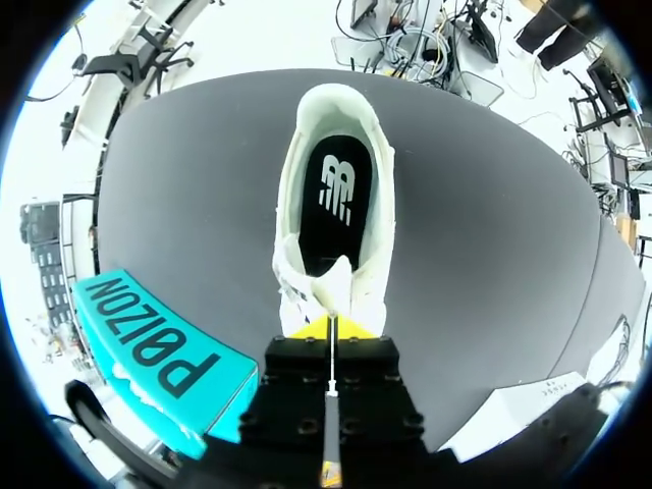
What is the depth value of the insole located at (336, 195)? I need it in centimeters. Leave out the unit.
18.0
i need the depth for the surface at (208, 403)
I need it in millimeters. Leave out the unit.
159
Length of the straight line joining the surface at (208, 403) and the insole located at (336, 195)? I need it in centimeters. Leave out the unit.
26.6
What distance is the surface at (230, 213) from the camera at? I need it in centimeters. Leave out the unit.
24.8
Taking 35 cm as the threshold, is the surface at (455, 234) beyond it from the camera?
no
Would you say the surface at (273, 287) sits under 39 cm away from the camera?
yes
